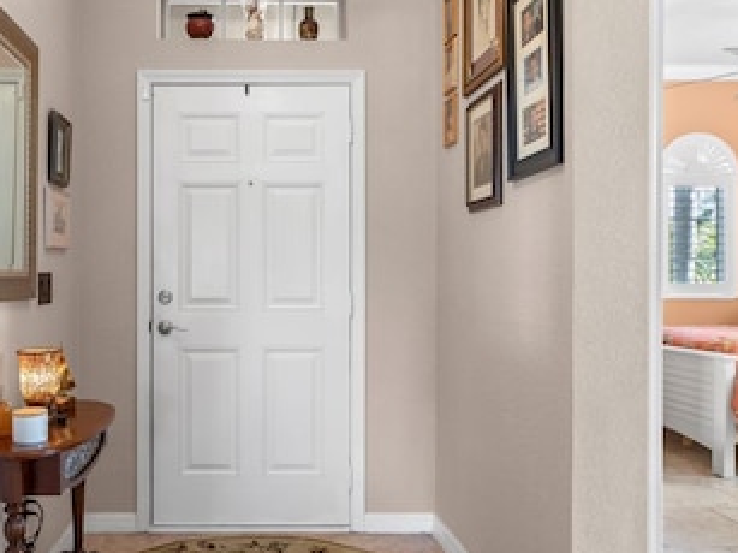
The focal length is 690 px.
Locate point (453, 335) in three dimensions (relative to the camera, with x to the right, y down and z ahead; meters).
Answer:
(0.34, 0.26, 3.16)

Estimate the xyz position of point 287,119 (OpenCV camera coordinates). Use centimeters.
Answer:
(-42, -76, 333)

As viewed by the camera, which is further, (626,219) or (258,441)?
(258,441)

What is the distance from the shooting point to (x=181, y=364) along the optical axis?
10.6 ft

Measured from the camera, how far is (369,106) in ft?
11.1

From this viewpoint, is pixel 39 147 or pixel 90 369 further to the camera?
pixel 90 369

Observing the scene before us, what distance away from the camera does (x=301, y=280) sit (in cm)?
334

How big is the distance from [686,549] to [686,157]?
479cm

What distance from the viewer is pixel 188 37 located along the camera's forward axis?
327 centimetres

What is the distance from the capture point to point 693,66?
6.89m

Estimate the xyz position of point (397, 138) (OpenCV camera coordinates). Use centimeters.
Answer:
(11, -66, 341)

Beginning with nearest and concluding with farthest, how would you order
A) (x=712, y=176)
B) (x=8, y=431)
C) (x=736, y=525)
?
(x=8, y=431)
(x=736, y=525)
(x=712, y=176)

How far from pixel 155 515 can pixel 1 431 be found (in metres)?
1.46

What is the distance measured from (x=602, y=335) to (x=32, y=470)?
1637 mm

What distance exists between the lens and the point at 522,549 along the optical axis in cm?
240

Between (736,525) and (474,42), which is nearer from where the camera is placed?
(474,42)

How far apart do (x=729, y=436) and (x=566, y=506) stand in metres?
3.17

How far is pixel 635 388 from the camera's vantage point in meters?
2.11

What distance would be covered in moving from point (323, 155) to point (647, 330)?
69.1 inches

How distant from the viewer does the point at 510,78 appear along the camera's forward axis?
2482 mm

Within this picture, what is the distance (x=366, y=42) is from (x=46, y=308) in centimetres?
195

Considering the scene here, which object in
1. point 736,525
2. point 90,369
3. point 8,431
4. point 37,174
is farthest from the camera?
point 736,525

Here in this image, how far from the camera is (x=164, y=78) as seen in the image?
322cm
